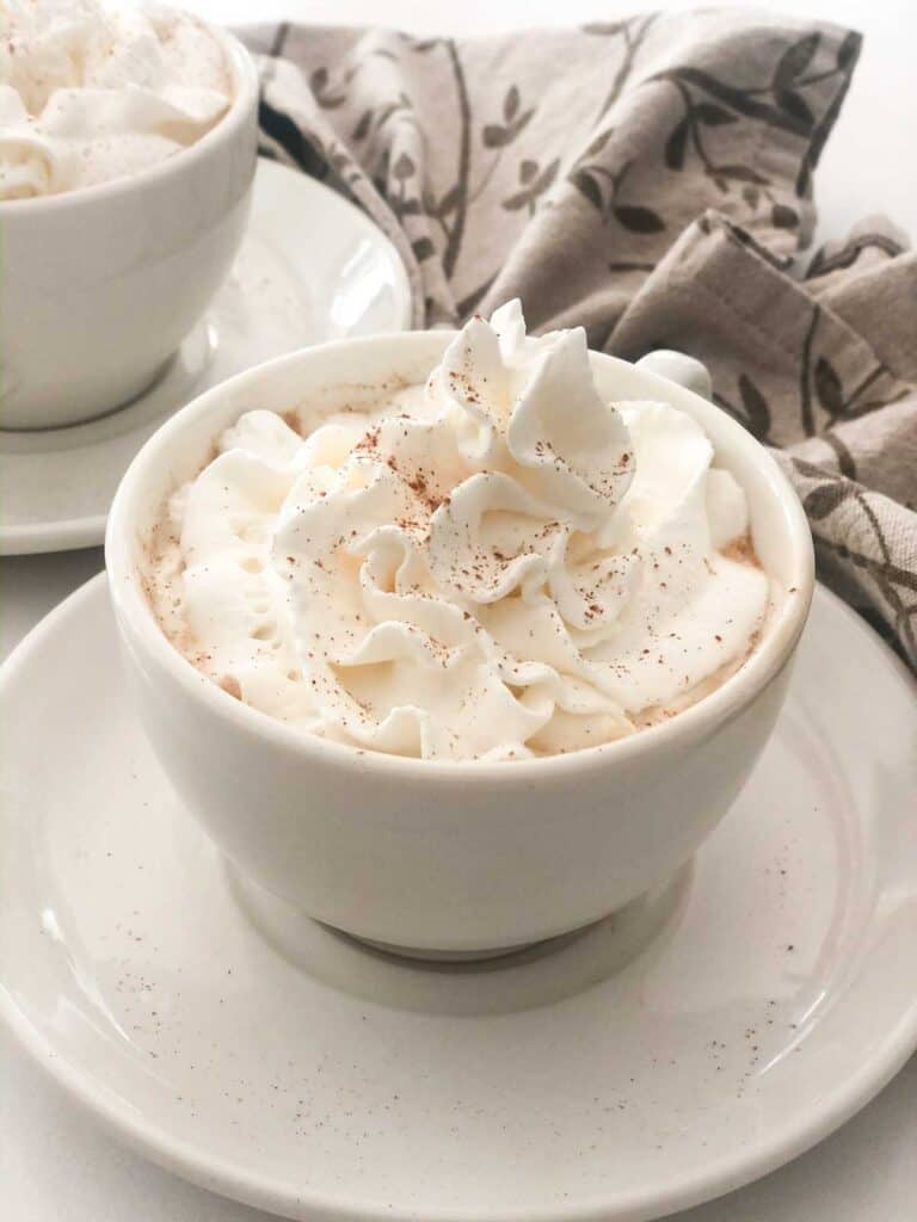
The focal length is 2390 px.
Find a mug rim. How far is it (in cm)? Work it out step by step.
Location: (413, 765)
Endpoints: (105, 565), (800, 633)
Span in pixels = √((800 - 105)² + (633 - 565)²) = 698 px
True span ≈ 10.2 cm
Depth = focal length × true span / span in pixels = 2390 × 10.2 / 698 = 34.9 cm
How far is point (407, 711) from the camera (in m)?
0.34
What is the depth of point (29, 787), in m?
0.41
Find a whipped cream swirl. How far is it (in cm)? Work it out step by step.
Location: (468, 561)
Endpoints: (151, 575), (743, 547)
Span in pixels = √((743 - 151)² + (575 - 547)²) = 593 px
True span ≈ 8.9 cm
Depth = focal length × true span / span in pixels = 2390 × 8.9 / 593 = 35.9 cm
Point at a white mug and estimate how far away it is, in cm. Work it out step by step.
Location: (443, 810)
Endpoints: (124, 659), (746, 776)
Span in pixels = √((746 - 124)² + (776 - 659)²) = 633 px
True span ≈ 9.1 cm
Depth = focal length × true span / span in pixels = 2390 × 9.1 / 633 = 34.4 cm
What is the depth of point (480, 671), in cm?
34.8
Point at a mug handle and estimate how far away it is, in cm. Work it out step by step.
Location: (678, 370)
Endpoints: (641, 357), (712, 386)
Span in pixels = √((712 - 641)² + (386 - 357)²) = 77 px
True span ≈ 1.4 cm
Depth = focal length × true span / span in pixels = 2390 × 1.4 / 77 = 43.5 cm
